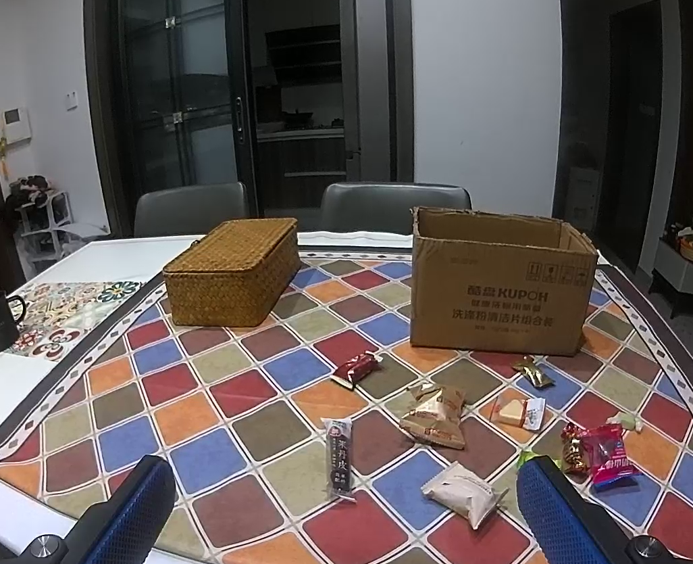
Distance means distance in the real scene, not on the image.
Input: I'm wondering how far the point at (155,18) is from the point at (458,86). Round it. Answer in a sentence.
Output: The segment joining the point at (458,86) and the point at (155,18) has a length of 1.5 m.
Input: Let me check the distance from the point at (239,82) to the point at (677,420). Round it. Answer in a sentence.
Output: The segment joining the point at (239,82) and the point at (677,420) has a length of 1.9 m.
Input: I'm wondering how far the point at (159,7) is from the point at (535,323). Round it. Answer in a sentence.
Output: The direct distance between the point at (535,323) and the point at (159,7) works out to 2.1 m.
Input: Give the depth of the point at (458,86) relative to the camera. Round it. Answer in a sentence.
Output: The camera depth at the point at (458,86) is 1.5 m.
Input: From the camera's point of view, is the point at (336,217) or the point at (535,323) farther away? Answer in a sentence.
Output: Comparing the point at (336,217) and the point at (535,323), the more distant object is the point at (336,217).
